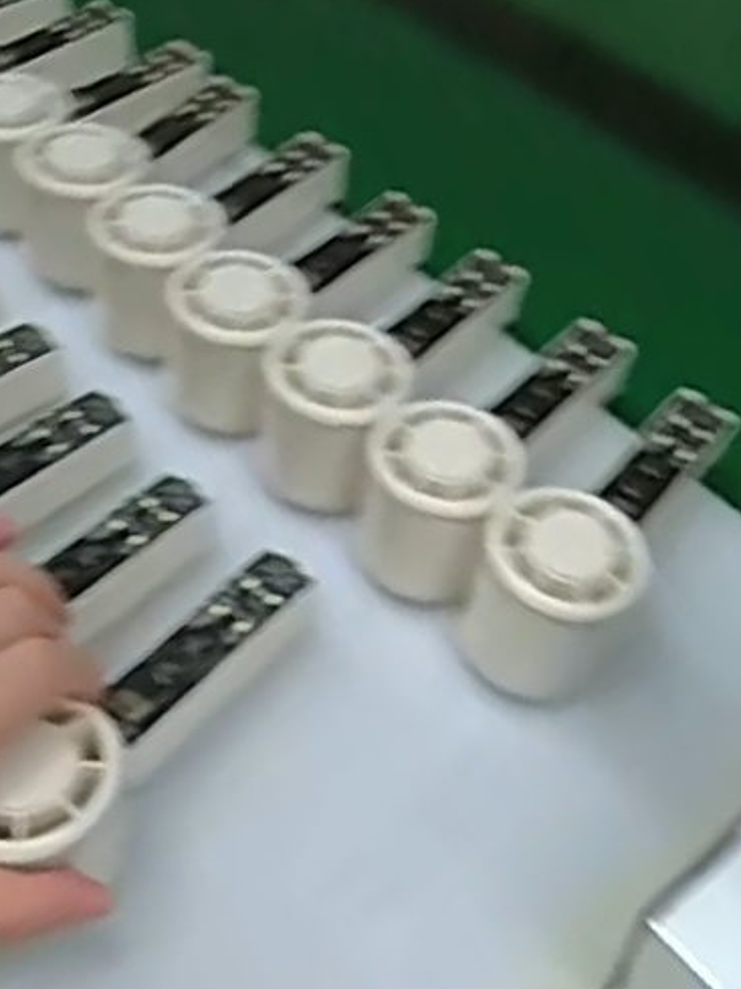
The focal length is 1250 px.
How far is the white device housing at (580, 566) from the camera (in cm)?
46.8
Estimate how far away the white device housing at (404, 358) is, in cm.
52.1
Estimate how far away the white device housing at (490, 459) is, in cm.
49.6
